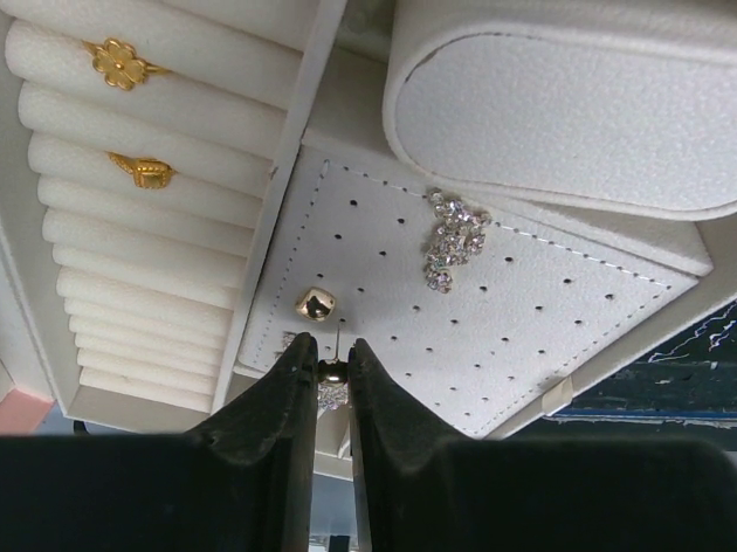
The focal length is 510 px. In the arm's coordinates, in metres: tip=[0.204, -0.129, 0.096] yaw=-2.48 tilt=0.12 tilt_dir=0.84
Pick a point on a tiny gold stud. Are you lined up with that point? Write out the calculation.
Tiny gold stud: at (316, 304)
Where the gripper would land: (334, 323)
Offset right in the picture ≈ -0.005 m
Offset up in the picture ≈ 0.010 m
Picture right, in the arm's axes = (cos(yaw), sin(yaw)) = (cos(-2.48), sin(-2.48)) = (-0.789, -0.614)
Picture up, in the arm's axes = (-sin(yaw), cos(yaw)) = (0.614, -0.789)
Move = offset right × picture right + offset up × picture up = -0.005 × (-0.789, -0.614) + 0.010 × (0.614, -0.789) = (0.010, -0.005) m
New position = tip + move = (0.204, -0.129) + (0.010, -0.005) = (0.214, -0.134) m
Distance to move = √(0.010² + (-0.005)²) = 0.011 m
Lined up (within 0.02 m)? 0.011 < 0.02, so yes
